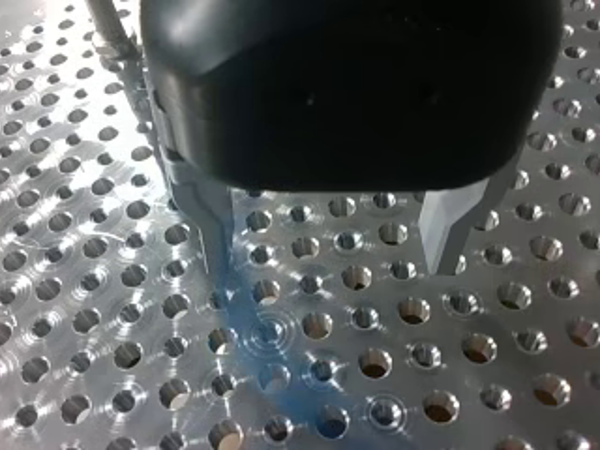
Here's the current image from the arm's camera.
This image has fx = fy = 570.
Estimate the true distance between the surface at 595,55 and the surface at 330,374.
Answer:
Approximately 160 mm.
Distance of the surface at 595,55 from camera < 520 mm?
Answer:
Yes.
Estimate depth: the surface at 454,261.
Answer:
Approximately 165 mm.
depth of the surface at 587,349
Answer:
Approximately 153 mm.
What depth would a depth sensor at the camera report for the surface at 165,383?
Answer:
Approximately 161 mm.
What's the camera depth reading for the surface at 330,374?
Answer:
Approximately 158 mm.
